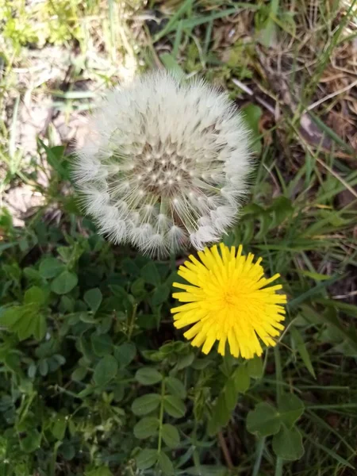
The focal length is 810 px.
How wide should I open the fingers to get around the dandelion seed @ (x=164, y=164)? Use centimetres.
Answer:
Roughly 5.2 centimetres
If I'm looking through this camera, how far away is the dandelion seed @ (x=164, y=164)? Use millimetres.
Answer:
Roughly 254 millimetres
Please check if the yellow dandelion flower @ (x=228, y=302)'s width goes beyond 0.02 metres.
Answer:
Yes
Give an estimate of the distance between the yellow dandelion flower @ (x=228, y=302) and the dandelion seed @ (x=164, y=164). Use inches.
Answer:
Roughly 1.9 inches
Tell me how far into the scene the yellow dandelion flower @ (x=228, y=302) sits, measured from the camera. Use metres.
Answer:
Roughly 0.239 metres
